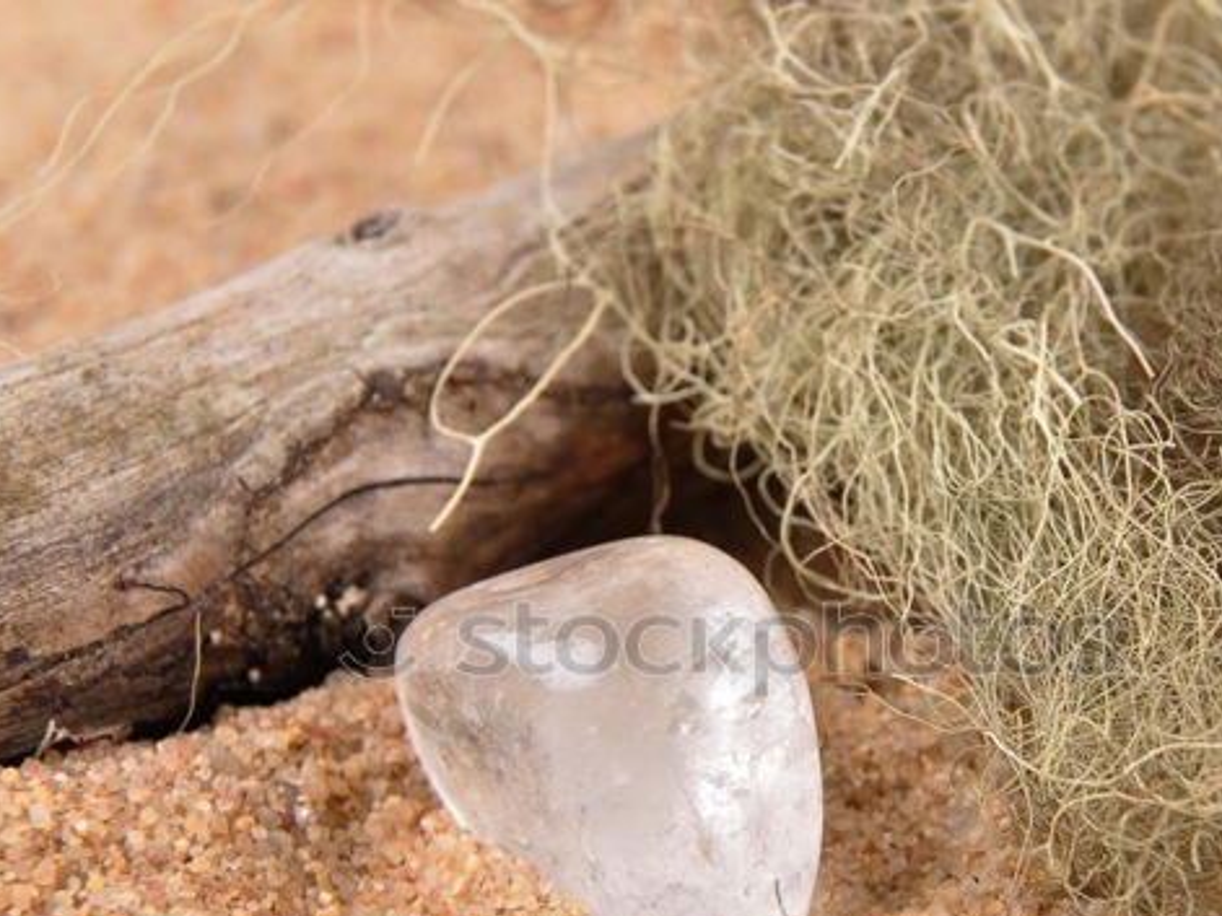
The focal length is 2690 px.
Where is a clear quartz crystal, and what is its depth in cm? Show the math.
Location: (626, 735)
Edges: (450, 595), (808, 891)
Apparent span = sqrt((808 - 450)^2 + (891 - 595)^2) = 465 px
Physical span: about 2.3 cm
Distance = focal length * physical span / apparent span = 2690 * 2.3 / 465 = 13.3 cm
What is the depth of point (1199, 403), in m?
0.14
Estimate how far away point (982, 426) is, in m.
0.14
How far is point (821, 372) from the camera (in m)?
0.15
